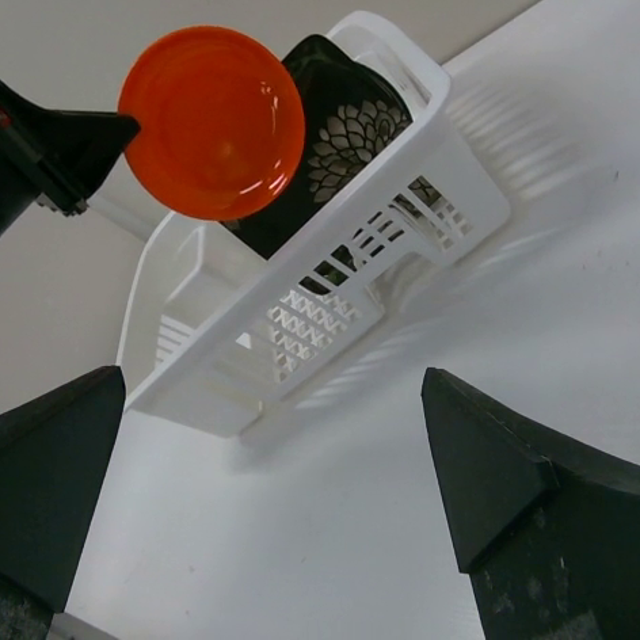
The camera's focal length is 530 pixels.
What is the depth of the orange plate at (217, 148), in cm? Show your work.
Actual span ≈ 14.7 cm
Edge pixels: (197, 26), (228, 219)
Span in the image = √((228 - 197)² + (219 - 26)²) = 195 px
Distance from the camera = focal length × actual span / span in the image = 530 × 14.7 / 195 = 40.0 cm
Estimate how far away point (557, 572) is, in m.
0.074
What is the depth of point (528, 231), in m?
0.426
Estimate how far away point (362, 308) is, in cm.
47.5
